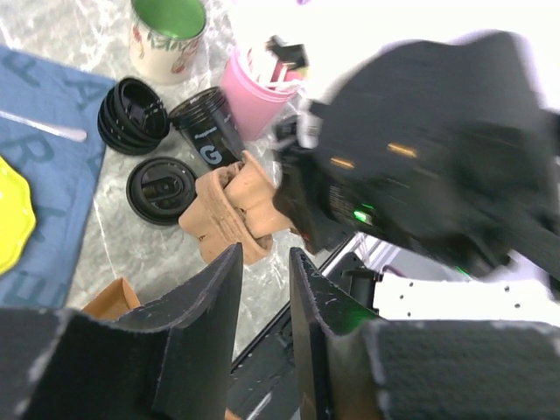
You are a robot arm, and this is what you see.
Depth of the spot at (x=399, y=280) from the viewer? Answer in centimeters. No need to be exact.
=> 43 centimeters
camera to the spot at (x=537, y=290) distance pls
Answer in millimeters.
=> 327 millimeters
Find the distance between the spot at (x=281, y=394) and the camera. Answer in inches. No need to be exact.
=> 20 inches
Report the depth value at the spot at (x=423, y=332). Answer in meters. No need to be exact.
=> 0.03 meters
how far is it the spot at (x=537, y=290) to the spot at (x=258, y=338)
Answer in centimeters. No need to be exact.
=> 36 centimeters
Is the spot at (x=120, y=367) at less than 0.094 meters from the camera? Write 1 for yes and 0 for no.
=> 1
